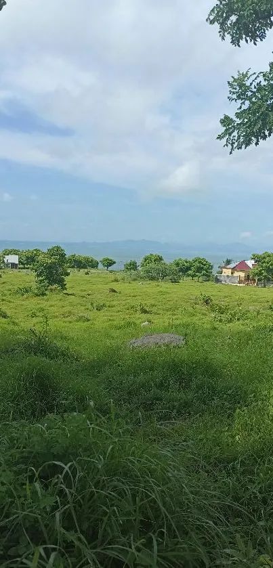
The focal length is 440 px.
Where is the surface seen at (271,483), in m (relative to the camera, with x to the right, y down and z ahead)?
(1.10, 1.63, 3.58)

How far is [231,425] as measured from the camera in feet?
16.2

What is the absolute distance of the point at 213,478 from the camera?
3693 mm

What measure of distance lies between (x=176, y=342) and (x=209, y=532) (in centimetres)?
703

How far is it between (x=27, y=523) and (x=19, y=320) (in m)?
14.3

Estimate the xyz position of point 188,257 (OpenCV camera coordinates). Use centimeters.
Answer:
(617, -312, 5194)

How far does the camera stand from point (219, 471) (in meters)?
3.79

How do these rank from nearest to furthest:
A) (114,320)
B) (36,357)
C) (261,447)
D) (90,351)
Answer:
(261,447), (36,357), (90,351), (114,320)

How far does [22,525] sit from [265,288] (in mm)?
35364

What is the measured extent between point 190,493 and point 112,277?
32953mm

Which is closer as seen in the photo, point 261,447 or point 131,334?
point 261,447

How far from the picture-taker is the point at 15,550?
202cm

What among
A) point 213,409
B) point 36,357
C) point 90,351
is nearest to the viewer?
point 213,409

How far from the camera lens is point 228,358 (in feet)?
26.6

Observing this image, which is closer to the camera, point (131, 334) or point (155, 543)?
point (155, 543)

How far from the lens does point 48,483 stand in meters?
2.55

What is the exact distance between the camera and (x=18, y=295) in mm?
23219

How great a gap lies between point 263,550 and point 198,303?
18.2 meters

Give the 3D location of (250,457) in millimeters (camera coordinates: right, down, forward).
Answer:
(1043, 1586, 4000)

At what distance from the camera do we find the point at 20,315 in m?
17.3

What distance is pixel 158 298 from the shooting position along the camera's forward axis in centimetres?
2219

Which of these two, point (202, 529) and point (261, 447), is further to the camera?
point (261, 447)

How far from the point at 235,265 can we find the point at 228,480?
5963cm
